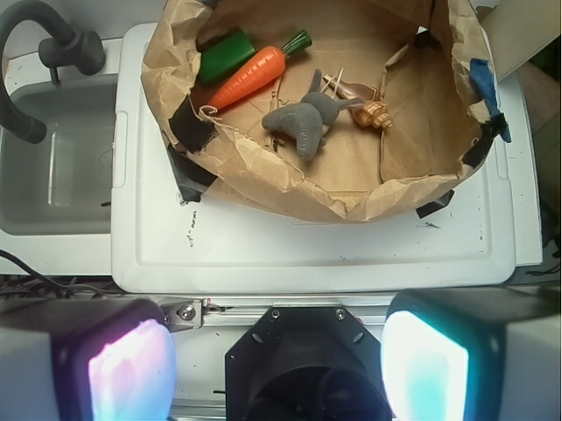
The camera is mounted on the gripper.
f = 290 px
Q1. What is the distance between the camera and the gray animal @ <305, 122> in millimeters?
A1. 243 millimetres.

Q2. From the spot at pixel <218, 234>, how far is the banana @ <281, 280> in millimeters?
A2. Not found.

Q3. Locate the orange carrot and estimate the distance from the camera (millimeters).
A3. <248, 77>, 275 millimetres

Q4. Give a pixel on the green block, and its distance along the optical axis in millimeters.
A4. <225, 54>, 282 millimetres

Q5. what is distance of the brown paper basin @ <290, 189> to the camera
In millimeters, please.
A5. 167 millimetres.

